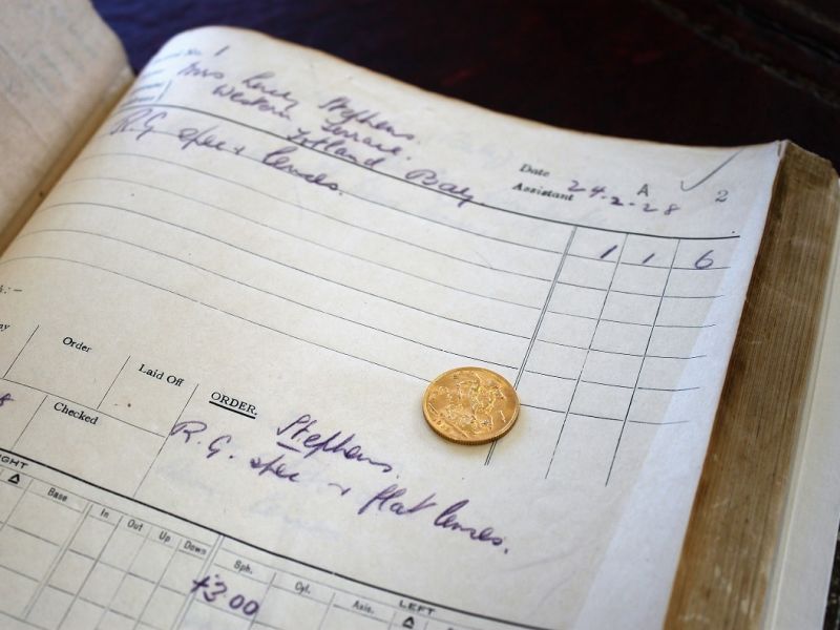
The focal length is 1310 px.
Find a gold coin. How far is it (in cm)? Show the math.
Pixel: (470, 405)
Opposite edges: (423, 403), (518, 408)
Span in pixels = √((518 - 423)² + (408 - 403)²) = 95 px
True span ≈ 2.2 cm
Depth = focal length · true span / span in pixels = 1310 · 2.2 / 95 = 30.3 cm
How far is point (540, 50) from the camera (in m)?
0.403
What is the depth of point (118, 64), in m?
0.385
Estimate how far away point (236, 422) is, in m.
0.306
